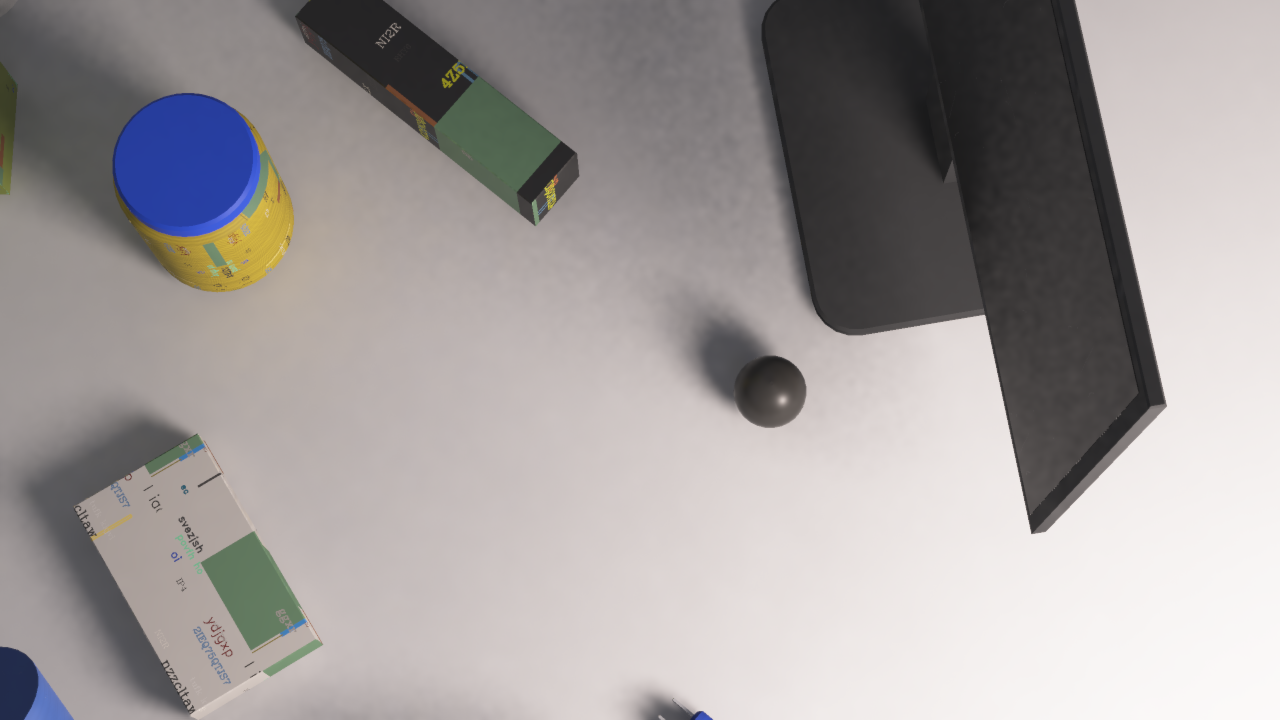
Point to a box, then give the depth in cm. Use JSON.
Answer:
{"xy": [443, 101], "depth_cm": 143.7}

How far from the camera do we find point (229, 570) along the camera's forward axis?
4.568 ft

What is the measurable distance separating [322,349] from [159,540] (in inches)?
5.91

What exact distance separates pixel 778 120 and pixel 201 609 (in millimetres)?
450

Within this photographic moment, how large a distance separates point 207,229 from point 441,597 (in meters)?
0.255

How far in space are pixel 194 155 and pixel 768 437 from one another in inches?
14.63

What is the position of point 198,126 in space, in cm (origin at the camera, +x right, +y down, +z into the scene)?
(-24.6, -13.0, 135.1)

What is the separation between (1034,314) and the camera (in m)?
1.201

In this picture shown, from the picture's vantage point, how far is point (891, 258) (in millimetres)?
1450

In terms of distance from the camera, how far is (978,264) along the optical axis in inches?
52.45

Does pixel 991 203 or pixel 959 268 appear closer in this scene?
pixel 991 203

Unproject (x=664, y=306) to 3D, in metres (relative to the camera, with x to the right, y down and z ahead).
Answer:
(0.015, -0.032, 1.454)

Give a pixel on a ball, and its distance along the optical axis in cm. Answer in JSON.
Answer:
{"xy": [770, 391], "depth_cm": 139.9}

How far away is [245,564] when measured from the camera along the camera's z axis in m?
1.393

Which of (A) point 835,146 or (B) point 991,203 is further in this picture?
(A) point 835,146

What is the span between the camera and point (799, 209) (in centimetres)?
145.8

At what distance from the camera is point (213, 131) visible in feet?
4.430

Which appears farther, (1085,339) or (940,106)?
(940,106)

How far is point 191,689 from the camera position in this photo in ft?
4.517
